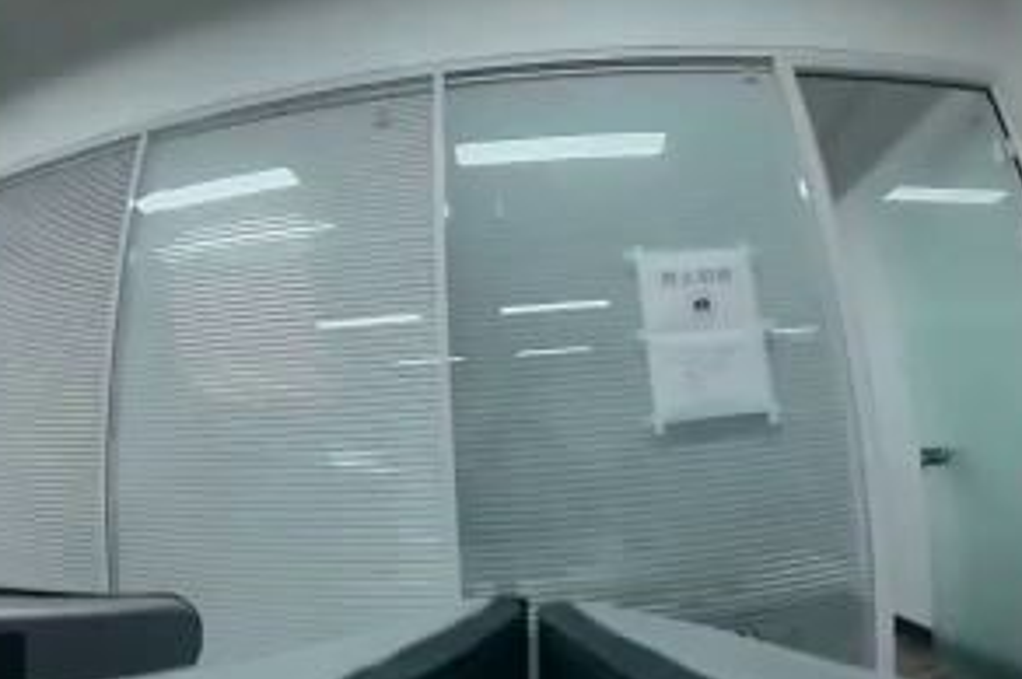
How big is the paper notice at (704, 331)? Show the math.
Physical span ≈ 46.5 cm
Edge pixels: (695, 250), (714, 417)
Span in the image = √((714 − 695)² + (417 − 250)²) = 168 px
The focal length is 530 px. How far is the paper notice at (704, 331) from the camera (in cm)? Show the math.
Depth = focal length × physical span ÷ span in the image = 530 × 46.5 ÷ 168 = 146.7 cm
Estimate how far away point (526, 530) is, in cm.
133.2
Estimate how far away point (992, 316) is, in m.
1.69
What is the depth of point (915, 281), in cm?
211.5
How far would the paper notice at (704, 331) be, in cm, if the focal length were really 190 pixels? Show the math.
Depth = focal length × physical span ÷ span in the image = 190 × 46.5 ÷ 168 = 52.6 cm
